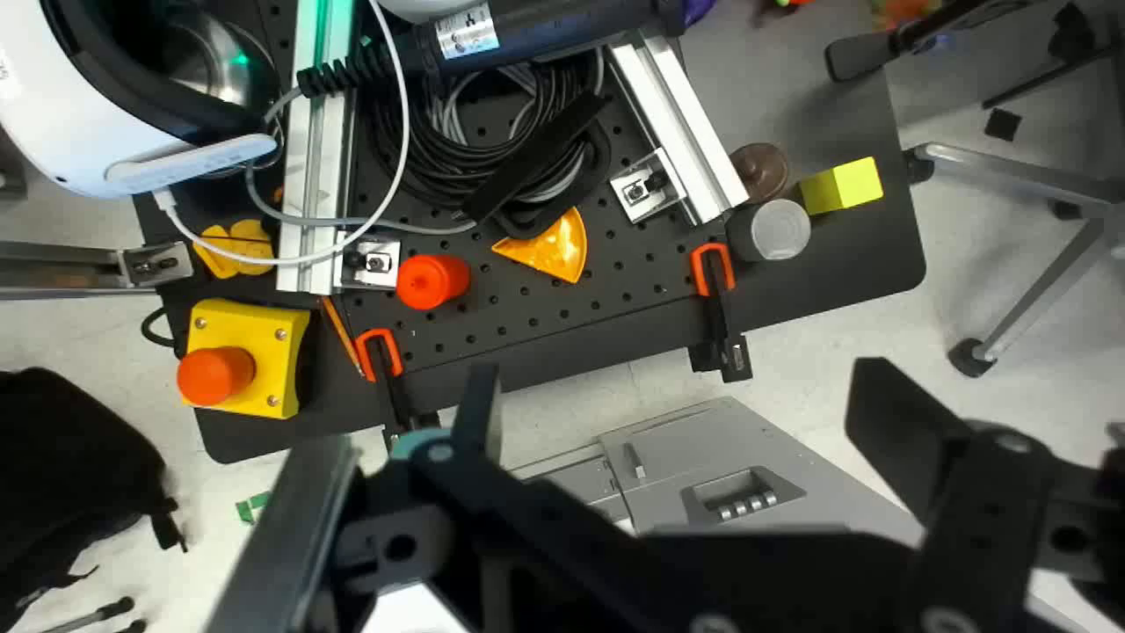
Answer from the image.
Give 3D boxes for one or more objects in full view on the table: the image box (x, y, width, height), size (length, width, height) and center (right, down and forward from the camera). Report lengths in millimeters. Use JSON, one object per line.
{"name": "red plastic cap", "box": [177, 347, 78, 60], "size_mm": [34, 34, 86], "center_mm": [-233, 36, 456]}
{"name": "red plastic cap", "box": [396, 255, 74, 55], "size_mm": [45, 36, 63], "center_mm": [-93, -25, 472]}
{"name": "orange plastic wedge", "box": [491, 207, 97, 77], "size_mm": [68, 51, 16], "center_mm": [-11, -46, 500]}

